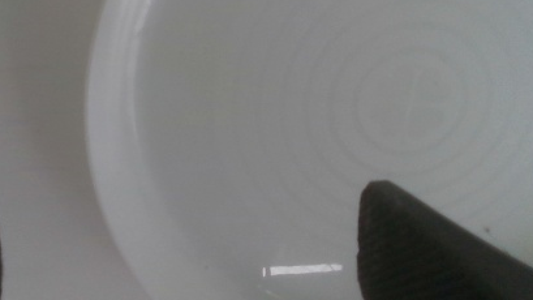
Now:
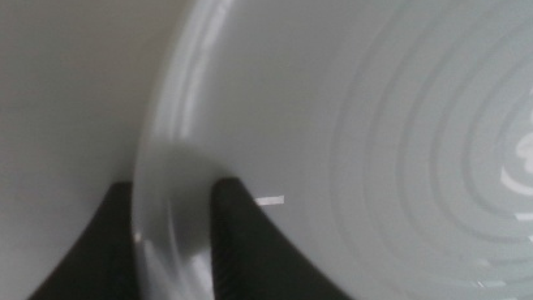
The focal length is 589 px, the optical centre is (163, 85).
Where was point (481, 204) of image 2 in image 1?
[363, 171]
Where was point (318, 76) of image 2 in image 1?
[228, 69]
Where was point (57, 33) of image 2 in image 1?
[65, 36]
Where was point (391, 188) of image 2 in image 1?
[290, 153]
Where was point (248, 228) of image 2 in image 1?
on the gripper
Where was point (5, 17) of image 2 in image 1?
[36, 26]
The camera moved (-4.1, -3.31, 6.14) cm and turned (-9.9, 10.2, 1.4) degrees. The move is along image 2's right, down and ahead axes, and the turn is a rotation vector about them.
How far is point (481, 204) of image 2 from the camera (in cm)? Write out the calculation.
Match in image 1: (363, 171)
Lens distortion: small
With the camera's turn undone = (363, 171) rotated by (9.9, -10.2, -1.4) degrees = (251, 64)
Disparity in x = 251 − 481 = -230 px
Pixels from centre = 251 − 163 = 88 px
Depth = (focal length × move right − pixels from centre × move ahead) ÷ disparity = (589 × (-4.1) − 88 × 6.14) ÷ (-230) = (-2414.9 − 540.32) ÷ (-230) = -2955.22 ÷ (-230) = 12.8 cm
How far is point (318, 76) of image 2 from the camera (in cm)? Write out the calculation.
Match in image 1: (228, 69)
Lens distortion: small
With the camera's turn undone = (228, 69) rotated by (9.9, -10.2, -1.4) degrees = (121, -35)
Disparity in x = 121 − 318 = -197 px
Pixels from centre = 121 − 163 = -42 px
Depth = (focal length × move right − pixels from centre × move ahead) ÷ disparity = (589 × (-4.1) − (-42) × 6.14) ÷ (-197) = (-2414.9 − (-257.88)) ÷ (-197) = -2157.02 ÷ (-197) = 10.9 cm
